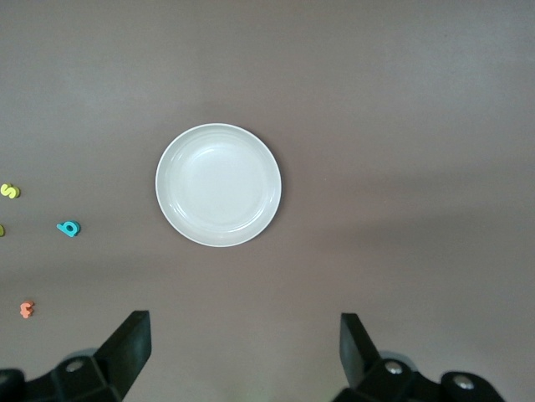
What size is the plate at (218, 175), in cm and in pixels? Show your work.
Physical size: about 20.0 cm
Opposite edges: (155, 185), (281, 185)
Apparent size = 281 - 155 = 126 px
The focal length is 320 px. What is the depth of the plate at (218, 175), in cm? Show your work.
Depth = focal length * physical size / apparent size = 320 * 20.0 / 126 = 50.8 cm
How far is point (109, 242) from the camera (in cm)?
56.1
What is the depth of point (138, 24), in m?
0.478
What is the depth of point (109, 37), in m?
0.482
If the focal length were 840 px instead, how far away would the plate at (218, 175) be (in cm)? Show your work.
Depth = focal length * physical size / apparent size = 840 * 20.0 / 126 = 133.3 cm
